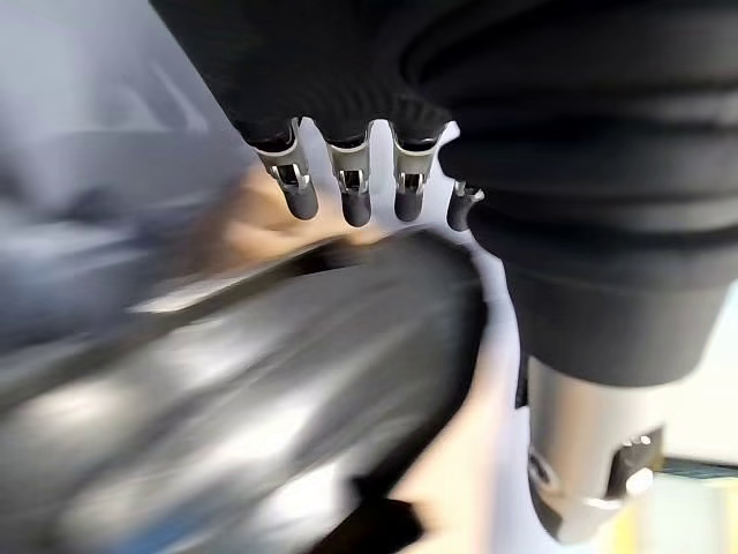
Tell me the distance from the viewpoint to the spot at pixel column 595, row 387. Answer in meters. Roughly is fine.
Estimated at 0.06 m.
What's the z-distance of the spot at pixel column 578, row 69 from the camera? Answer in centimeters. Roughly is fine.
I'd estimate 4 cm.
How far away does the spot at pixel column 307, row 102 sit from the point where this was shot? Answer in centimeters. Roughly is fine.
I'd say 8 cm.
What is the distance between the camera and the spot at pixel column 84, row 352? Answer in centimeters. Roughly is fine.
I'd estimate 17 cm.
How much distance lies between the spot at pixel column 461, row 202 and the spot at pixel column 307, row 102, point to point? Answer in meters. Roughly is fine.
I get 0.09 m.
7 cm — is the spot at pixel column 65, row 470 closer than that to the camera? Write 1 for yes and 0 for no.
0
